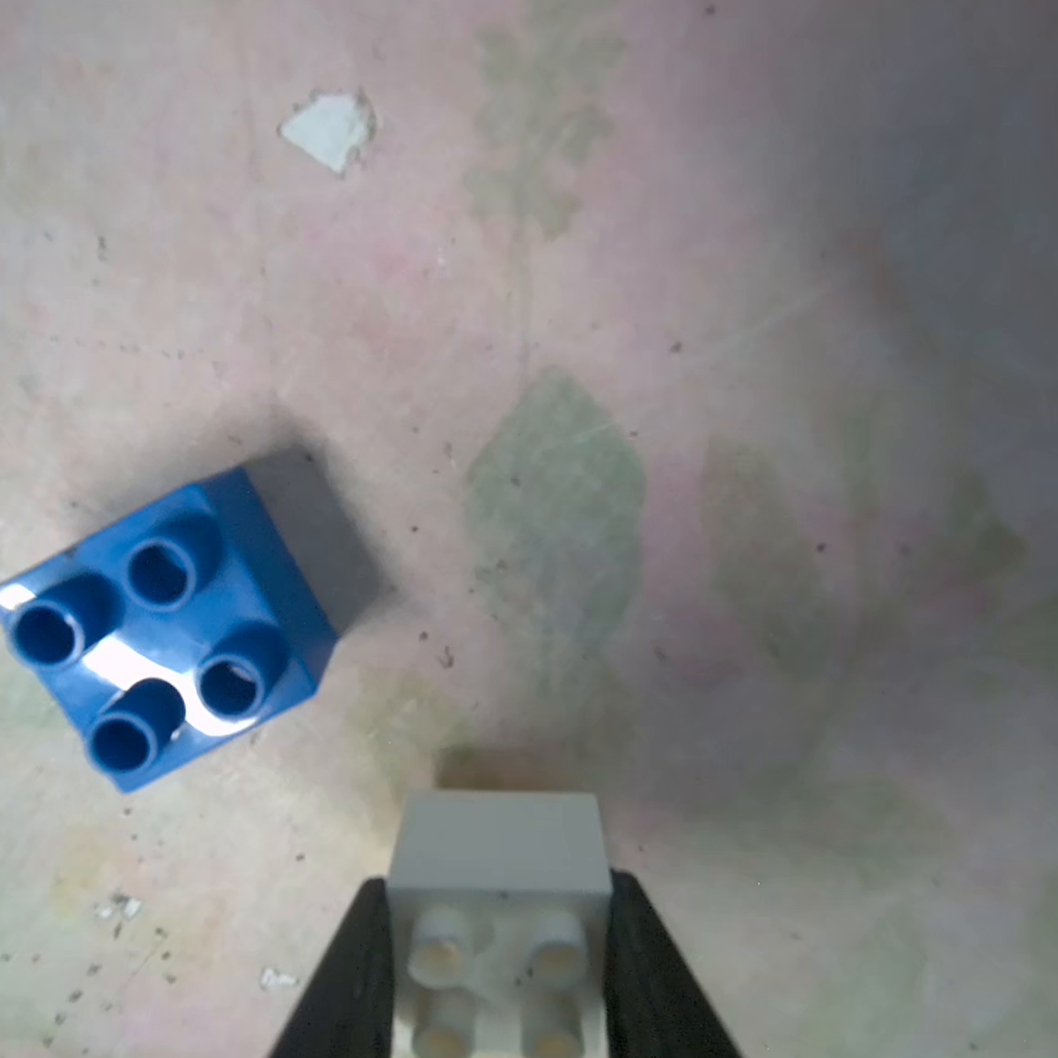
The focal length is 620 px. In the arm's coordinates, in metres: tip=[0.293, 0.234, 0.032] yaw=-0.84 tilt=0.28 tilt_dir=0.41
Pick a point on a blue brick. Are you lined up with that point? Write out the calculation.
Blue brick: pixel (166, 626)
Going straight down, the gripper lands at: (483, 897)
Gap right in the image: about -0.044 m
Gap up in the image: about 0.041 m
Image right, in the arm's axes = (cos(yaw), sin(yaw)) = (cos(-0.84), sin(-0.84)) = (0.667, -0.745)
Image up, in the arm's axes = (-sin(yaw), cos(yaw)) = (0.745, 0.667)
Move = gap right * image right + gap up * image up = -0.044 * (0.667, -0.745) + 0.041 * (0.745, 0.667) = (0.001, 0.060) m
New position = tip + move = (0.293, 0.234) + (0.001, 0.060) = (0.294, 0.294) m
Distance to move = sqrt(0.001^2 + 0.060^2) = 0.060 m
Lined up (within 0.02 m)? 0.060 >= 0.02, so no
